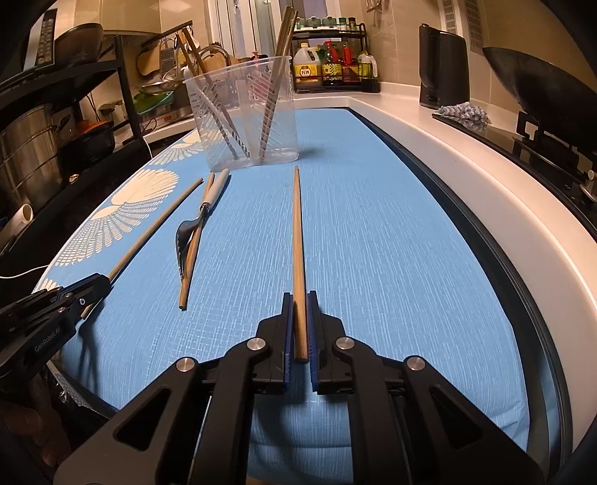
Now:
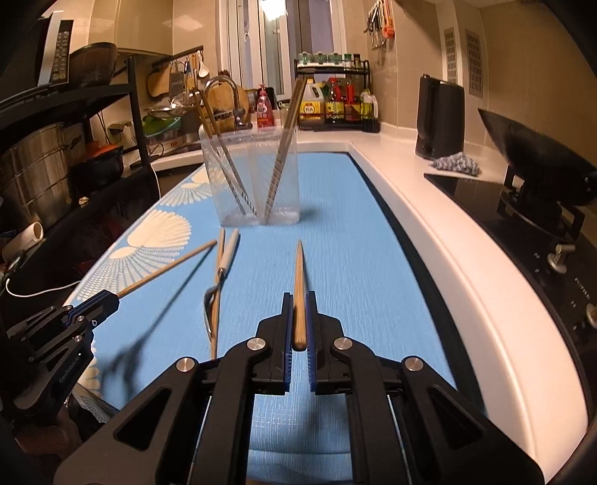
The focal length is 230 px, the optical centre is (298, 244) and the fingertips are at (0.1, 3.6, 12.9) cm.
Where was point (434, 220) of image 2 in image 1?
[456, 145]
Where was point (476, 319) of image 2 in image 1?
[533, 231]
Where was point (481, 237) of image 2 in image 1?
[508, 164]
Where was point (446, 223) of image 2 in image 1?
[469, 150]
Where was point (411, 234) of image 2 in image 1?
[429, 162]
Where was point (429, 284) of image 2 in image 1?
[457, 203]
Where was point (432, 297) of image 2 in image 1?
[463, 215]
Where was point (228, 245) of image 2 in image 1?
[216, 182]
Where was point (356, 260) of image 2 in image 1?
[368, 188]
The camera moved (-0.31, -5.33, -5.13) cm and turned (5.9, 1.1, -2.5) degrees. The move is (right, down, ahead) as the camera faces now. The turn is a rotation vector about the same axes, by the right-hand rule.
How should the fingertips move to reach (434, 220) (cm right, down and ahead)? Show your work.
Same point in image 1: (456, 145)
Lens distortion: too large to triangulate
Estimated depth: about 25.7 cm
Right of the camera: about 17.5 cm
Down from the camera: about -3.1 cm
From the fingertips = (right, down, depth) - fingertips = (17.5, -3.1, 25.7) - (0.1, 3.6, 12.9) = (17.4, -6.7, 12.8) cm
Is that point where the fingertips would close? no
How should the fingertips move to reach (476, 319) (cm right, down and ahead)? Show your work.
Same point in image 1: (533, 231)
Lens distortion: too large to triangulate
Estimated depth: about 13.9 cm
Right of the camera: about 14.7 cm
Down from the camera: about 6.3 cm
From the fingertips = (right, down, depth) - fingertips = (14.7, 6.3, 13.9) - (0.1, 3.6, 12.9) = (14.6, 2.7, 1.0) cm
Is that point where the fingertips would close? no
